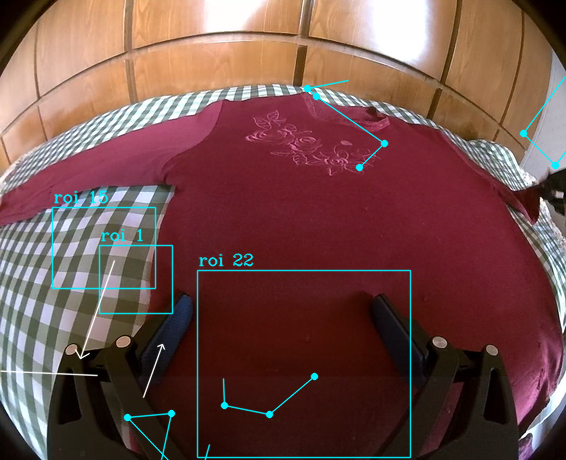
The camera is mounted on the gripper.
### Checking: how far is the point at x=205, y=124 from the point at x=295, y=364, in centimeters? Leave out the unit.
24.7

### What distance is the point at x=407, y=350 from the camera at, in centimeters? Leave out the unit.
6.5

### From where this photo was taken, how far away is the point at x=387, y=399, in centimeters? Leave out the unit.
6.8

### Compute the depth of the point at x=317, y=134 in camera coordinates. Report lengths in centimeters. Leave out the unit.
20.9

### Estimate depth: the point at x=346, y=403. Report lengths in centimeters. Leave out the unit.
6.9

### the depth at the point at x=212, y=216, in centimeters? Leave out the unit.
13.2

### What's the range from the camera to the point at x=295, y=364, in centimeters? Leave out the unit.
8.3

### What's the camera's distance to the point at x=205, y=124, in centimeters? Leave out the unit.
21.5

